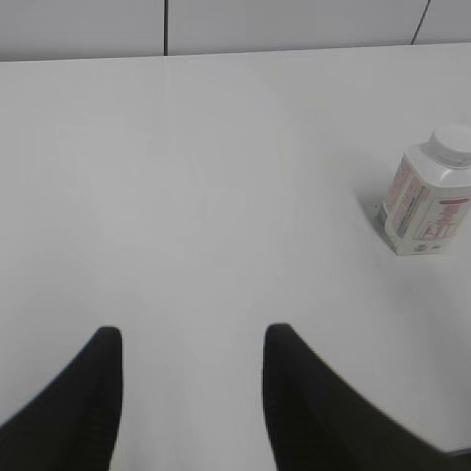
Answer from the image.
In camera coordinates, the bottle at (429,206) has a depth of 15 inches.
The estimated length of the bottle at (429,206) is 5 inches.
